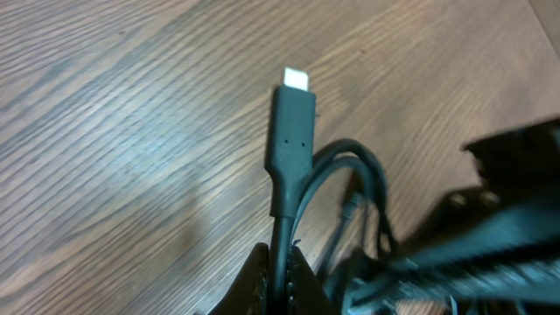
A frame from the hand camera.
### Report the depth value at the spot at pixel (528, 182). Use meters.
0.130 m

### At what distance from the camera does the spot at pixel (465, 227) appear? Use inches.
4.8 in

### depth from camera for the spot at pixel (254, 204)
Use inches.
11.4 in

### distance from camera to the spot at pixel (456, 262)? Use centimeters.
11.9 cm

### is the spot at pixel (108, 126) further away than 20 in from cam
No

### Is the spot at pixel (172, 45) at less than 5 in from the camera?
No

